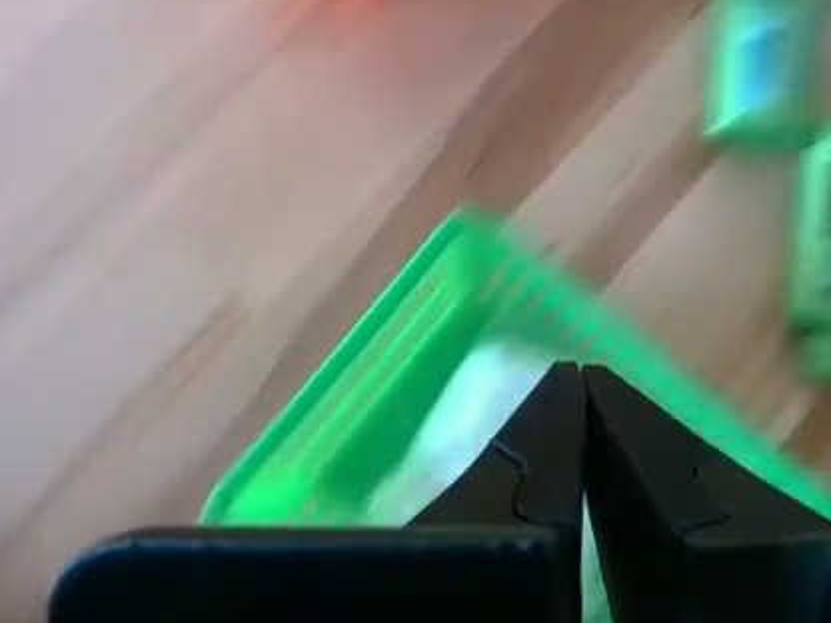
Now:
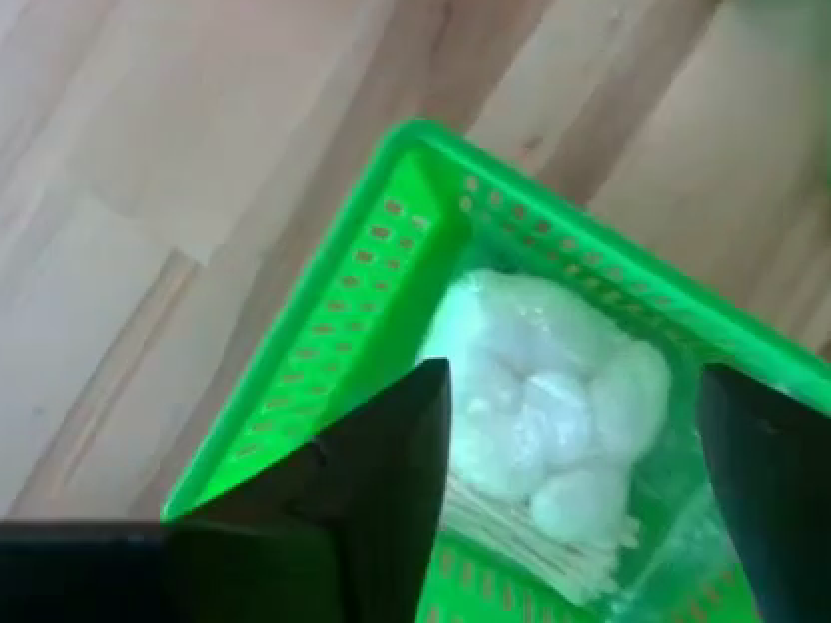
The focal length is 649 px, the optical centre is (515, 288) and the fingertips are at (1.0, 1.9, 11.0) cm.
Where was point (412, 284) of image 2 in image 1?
[426, 356]
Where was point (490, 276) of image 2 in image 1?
[505, 349]
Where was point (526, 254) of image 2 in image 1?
[536, 335]
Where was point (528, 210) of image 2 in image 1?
[543, 299]
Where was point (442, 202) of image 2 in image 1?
[468, 287]
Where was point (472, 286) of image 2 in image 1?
[490, 354]
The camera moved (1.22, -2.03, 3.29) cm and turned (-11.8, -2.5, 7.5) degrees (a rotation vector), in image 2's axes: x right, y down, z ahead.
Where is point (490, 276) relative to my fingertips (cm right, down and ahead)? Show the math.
Same point in image 1: (505, 349)
Lens distortion: small
Without the rotation = (505, 349) rotated by (11.8, 2.5, -7.5) degrees = (533, 214)
Parallax in y = 214 - 276 = -62 px
Pixels from centre = 214 - 288 = -74 px
Depth = (focal length * move down - pixels from centre * move ahead) / parallax = (649 * (-2.03) - (-74) * 3.29) / (-62) = (-1317.47 - (-243.46)) / (-62) = -1074.01 / (-62) = 17.3 cm
Right of the camera = (x - centre x) * depth / focal length = (490 - 515) * 17.3 / 649 = -0.7 cm
Down from the camera = (y - centre y) * depth / focal length = (276 - 288) * 17.3 / 649 = -0.3 cm
Offset = (right, down, depth) - fingertips = (-0.7, -0.3, 17.3) - (1.0, 1.9, 11.0) = (-1.7, -2.2, 6.3) cm
If I closed now, would that point be between the fingertips? no
